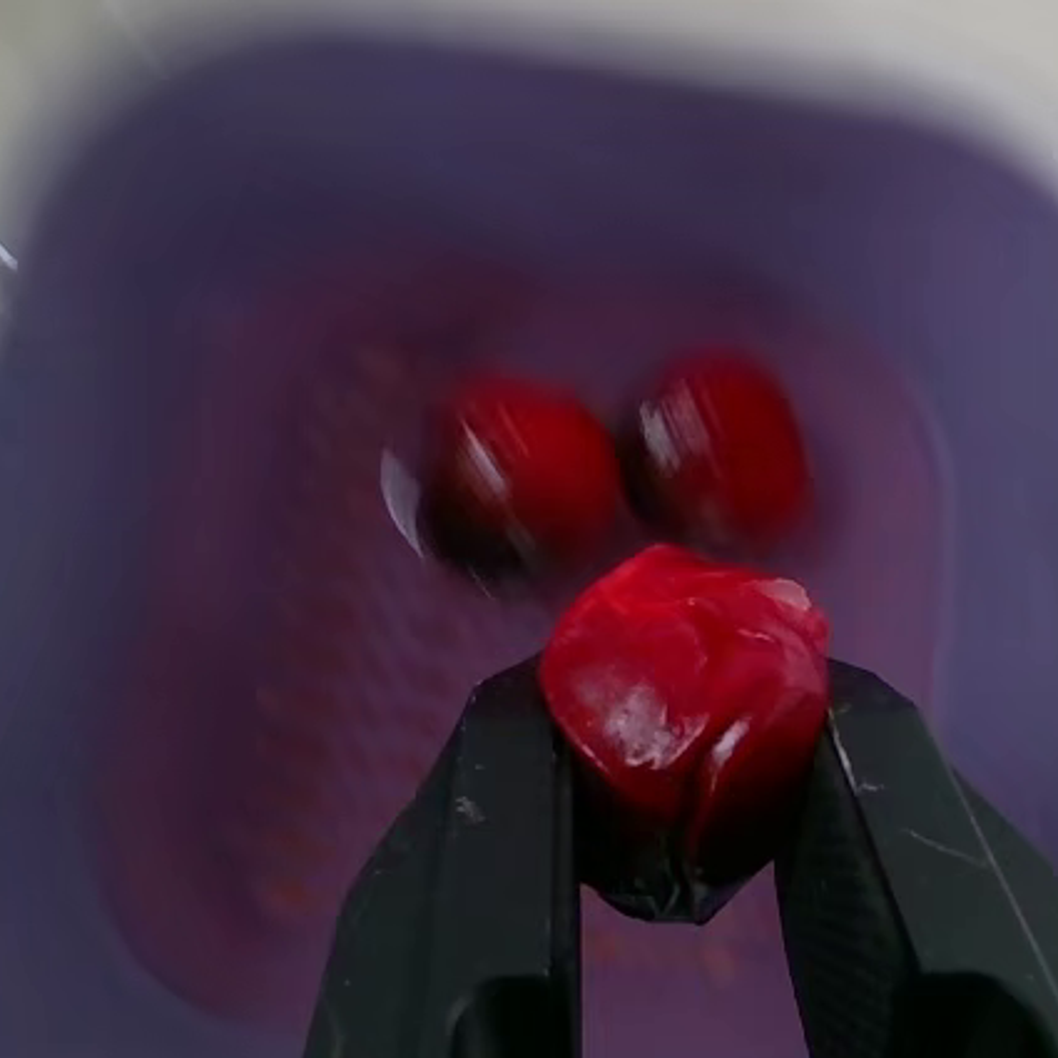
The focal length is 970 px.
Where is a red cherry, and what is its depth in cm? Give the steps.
Location: (715, 461)
Edges: (718, 352), (718, 543)
Size in pixels = 543 - 352 = 191 px
Physical size ≈ 3.3 cm
Depth = focal length * physical size / size in pixels = 970 * 3.3 / 191 = 16.8 cm
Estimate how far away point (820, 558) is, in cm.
18.2
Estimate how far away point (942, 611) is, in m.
0.179
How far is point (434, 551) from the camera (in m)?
0.173
